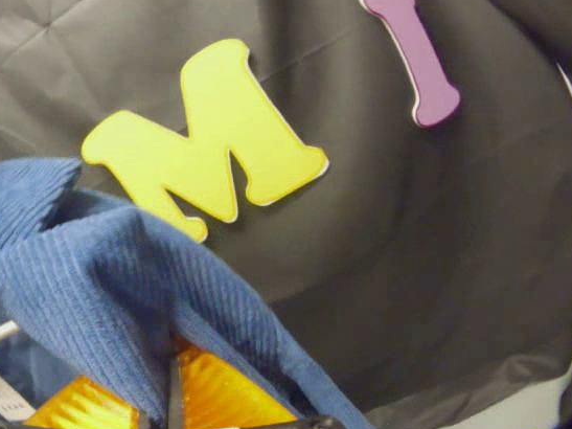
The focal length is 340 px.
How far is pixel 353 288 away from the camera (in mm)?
620

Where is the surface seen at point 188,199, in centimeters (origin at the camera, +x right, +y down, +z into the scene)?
(-16.1, -2.9, 54.2)

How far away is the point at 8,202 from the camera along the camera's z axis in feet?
0.329

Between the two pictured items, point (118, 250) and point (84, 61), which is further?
point (84, 61)

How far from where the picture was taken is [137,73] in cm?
48.5

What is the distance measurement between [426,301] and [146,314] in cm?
65.9

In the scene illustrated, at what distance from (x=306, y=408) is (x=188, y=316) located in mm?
87

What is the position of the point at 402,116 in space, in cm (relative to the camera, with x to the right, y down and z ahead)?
(21.9, -18.4, 55.3)

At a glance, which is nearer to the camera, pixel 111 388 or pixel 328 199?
pixel 111 388

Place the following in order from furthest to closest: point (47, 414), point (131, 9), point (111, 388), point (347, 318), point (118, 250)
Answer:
point (347, 318)
point (131, 9)
point (118, 250)
point (111, 388)
point (47, 414)

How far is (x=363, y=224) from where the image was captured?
591 mm

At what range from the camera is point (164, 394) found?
93 mm

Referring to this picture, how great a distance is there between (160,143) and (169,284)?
17.74 inches

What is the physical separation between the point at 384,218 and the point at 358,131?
0.173 meters

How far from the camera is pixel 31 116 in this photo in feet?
1.547

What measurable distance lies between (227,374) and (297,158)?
0.471 m

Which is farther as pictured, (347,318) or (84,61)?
(347,318)

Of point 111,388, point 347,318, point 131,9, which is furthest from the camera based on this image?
point 347,318

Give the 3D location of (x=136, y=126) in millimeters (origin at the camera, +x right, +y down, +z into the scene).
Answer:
(-239, -169, 500)

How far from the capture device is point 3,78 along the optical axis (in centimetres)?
44.4

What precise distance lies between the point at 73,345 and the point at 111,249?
4.3 cm

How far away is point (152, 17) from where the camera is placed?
0.466 metres

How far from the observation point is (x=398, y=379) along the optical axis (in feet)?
2.247
